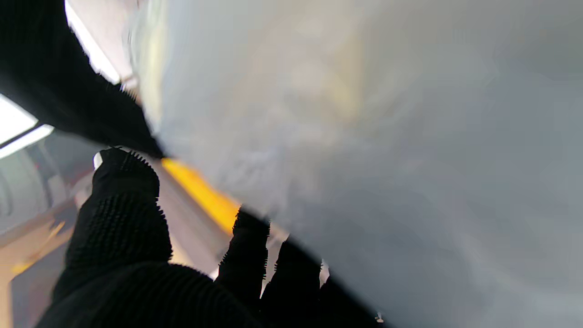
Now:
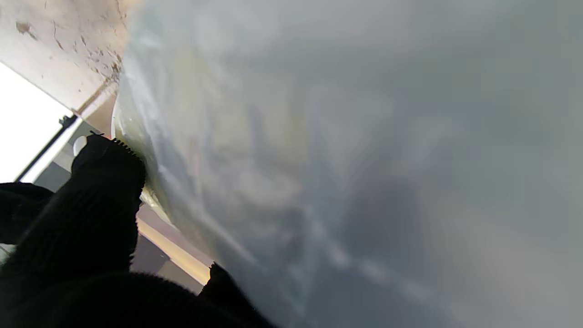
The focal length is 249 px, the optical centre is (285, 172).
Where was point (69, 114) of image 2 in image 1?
[117, 80]
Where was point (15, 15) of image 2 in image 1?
out of view
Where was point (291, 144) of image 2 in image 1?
[361, 130]
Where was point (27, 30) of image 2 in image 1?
out of view
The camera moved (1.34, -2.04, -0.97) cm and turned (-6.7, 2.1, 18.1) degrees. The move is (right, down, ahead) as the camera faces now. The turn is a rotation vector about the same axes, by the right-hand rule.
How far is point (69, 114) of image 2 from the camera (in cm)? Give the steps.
Same point in image 1: (117, 80)
Lens distortion: small
Without the rotation = (117, 80) rotated by (6.7, -2.1, -18.1) degrees = (70, 106)
Shift in y = 106 - 114 = -8 px, too small to triangulate
Estimated depth ≈ 87.0 cm
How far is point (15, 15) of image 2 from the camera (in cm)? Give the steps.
Same point in image 1: out of view, so can't triangulate
Estimated depth ≈ 25.8 cm
